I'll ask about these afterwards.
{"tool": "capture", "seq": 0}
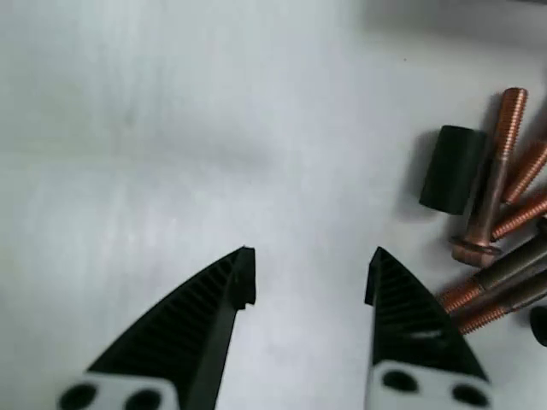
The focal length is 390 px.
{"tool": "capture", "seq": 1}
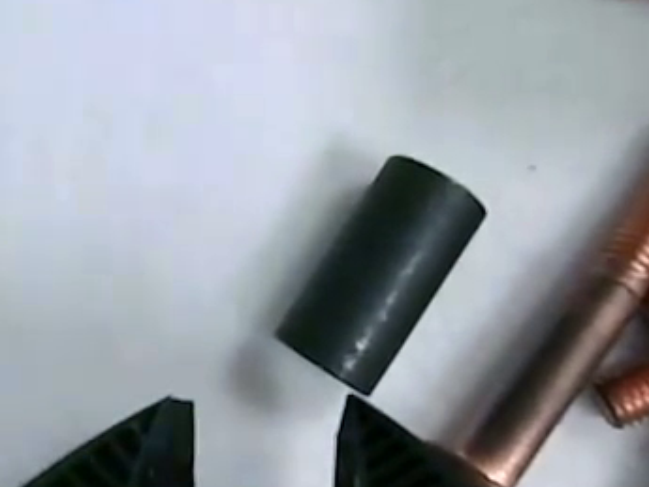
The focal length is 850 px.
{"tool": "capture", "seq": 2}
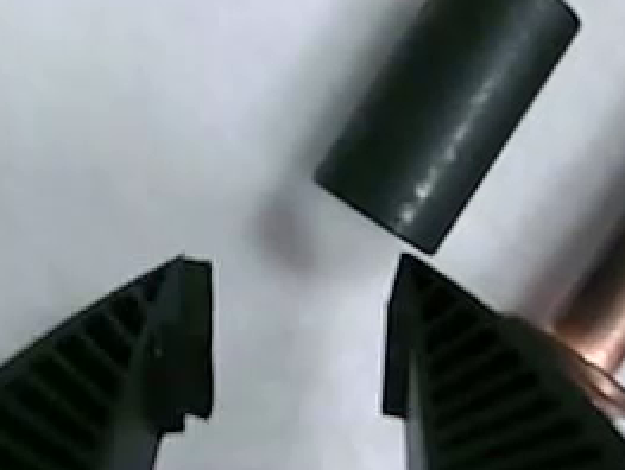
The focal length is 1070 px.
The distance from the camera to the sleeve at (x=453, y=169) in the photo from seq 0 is 0.16 m.
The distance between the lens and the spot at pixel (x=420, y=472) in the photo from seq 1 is 0.11 m.
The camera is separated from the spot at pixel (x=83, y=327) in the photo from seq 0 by 0.19 m.
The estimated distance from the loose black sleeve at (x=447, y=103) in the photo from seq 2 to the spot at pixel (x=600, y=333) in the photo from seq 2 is 0.03 m.
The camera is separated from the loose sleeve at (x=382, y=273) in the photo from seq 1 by 0.13 m.
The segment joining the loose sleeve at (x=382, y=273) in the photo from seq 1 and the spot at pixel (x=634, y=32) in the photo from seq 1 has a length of 0.06 m.
